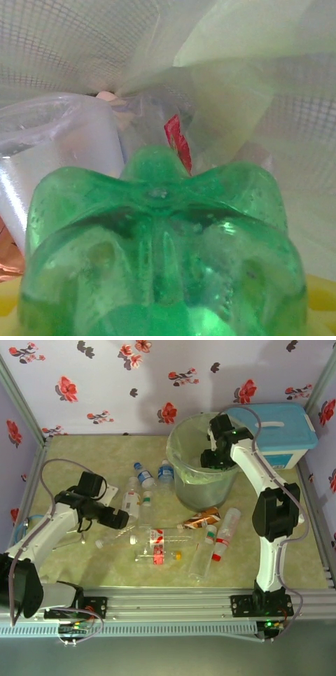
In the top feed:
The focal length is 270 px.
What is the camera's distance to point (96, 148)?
137mm

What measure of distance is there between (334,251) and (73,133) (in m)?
0.234

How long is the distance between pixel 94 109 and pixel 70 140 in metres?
0.021

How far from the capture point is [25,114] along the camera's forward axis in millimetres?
126

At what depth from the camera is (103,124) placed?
139 millimetres

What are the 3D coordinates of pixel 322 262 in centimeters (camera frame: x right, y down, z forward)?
(13.2, 8.1, 23.8)

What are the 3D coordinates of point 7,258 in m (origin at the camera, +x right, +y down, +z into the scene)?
(-0.105, 0.059, 0.171)

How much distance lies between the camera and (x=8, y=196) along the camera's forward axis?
0.120 meters

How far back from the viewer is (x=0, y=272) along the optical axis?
170 mm

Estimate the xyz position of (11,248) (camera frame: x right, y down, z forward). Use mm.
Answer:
(-102, 52, 171)

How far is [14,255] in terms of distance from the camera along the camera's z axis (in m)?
0.171

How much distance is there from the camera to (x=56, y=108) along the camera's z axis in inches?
5.14

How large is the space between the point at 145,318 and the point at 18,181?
91mm

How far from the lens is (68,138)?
0.415 feet

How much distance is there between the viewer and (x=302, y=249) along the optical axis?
23.8cm
